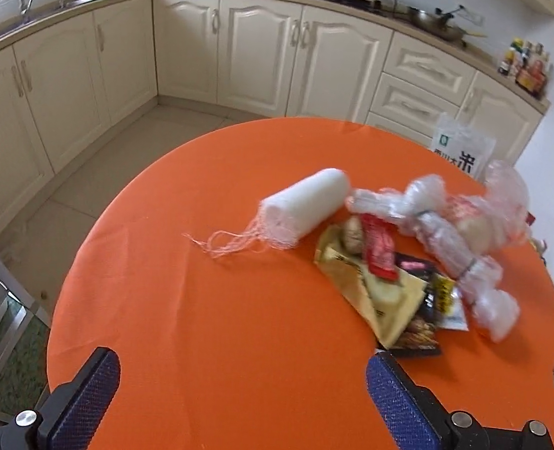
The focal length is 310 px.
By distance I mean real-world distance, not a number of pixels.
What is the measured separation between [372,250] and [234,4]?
4.737 ft

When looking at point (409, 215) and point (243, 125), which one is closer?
point (409, 215)

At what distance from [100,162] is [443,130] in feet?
5.360

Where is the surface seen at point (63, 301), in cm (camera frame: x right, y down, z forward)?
(-16.6, 5.6, 19.4)

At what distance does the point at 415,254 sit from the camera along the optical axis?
0.934 feet

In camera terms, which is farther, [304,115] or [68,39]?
[304,115]

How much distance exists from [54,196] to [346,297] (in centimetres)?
141.7

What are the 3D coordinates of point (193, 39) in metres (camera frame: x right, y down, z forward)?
(-0.399, -0.993, 1.378)

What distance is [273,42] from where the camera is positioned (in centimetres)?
129.6

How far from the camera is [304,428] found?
170 millimetres

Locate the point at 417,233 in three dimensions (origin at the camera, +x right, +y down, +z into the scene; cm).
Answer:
(13.6, 0.5, 27.8)

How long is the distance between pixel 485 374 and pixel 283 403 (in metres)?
0.195

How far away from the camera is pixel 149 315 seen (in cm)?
20.2

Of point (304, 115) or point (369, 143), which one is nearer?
point (369, 143)

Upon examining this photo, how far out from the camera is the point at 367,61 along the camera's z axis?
1.222 metres

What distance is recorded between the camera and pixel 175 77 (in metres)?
1.574

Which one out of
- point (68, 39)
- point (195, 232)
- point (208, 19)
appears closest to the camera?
point (195, 232)

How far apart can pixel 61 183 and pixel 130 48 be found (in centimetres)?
76.9

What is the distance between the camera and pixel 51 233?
1.020 m

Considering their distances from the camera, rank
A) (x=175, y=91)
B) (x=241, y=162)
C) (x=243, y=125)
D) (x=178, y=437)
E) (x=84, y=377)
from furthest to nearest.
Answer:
1. (x=175, y=91)
2. (x=243, y=125)
3. (x=241, y=162)
4. (x=178, y=437)
5. (x=84, y=377)

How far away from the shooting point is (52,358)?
0.163m

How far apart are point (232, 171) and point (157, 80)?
165.9cm

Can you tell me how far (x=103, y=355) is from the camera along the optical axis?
0.290 feet
